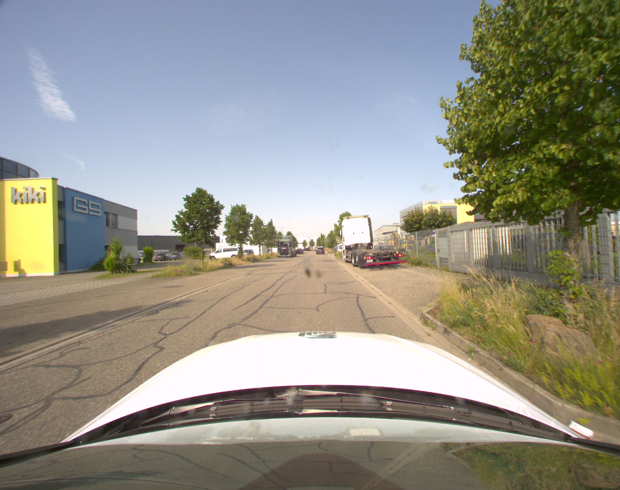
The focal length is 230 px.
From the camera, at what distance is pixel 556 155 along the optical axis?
7.91ft

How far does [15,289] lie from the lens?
33.4ft

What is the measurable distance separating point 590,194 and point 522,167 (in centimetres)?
120

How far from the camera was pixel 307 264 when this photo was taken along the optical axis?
63.8 ft

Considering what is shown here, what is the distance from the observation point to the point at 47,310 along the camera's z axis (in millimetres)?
6113

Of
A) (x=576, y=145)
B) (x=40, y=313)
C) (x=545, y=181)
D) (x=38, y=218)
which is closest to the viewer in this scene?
(x=576, y=145)

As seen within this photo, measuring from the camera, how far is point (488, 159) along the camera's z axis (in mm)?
3280

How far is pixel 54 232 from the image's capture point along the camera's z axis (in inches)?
667

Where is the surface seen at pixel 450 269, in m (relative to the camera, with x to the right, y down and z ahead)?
(6.24, 1.16, 10.65)

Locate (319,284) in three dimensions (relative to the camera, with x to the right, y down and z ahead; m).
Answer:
(0.20, 1.58, 9.18)

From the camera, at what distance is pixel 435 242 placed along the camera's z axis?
1207 centimetres

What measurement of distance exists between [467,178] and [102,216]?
1186 inches

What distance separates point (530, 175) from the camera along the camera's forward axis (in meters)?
2.51

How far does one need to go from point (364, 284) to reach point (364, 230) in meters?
11.6

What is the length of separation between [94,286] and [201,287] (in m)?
4.90

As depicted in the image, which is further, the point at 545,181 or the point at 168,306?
the point at 168,306

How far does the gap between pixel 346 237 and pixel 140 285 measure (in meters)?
14.3

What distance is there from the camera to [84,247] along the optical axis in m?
20.3

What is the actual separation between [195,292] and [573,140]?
31.9 feet

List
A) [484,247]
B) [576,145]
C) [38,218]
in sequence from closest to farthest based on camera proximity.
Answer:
[576,145]
[484,247]
[38,218]

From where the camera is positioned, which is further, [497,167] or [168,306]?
[168,306]

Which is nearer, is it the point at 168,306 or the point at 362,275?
the point at 168,306

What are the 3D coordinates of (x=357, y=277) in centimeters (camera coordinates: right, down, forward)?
(200, 156, 1086)
